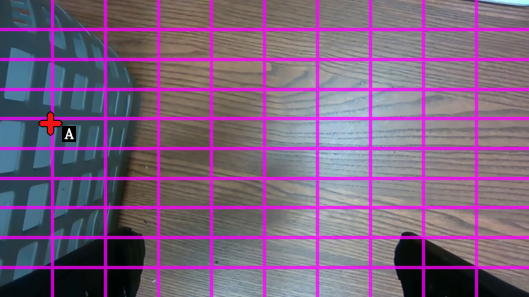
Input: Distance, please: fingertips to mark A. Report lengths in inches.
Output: 5.7
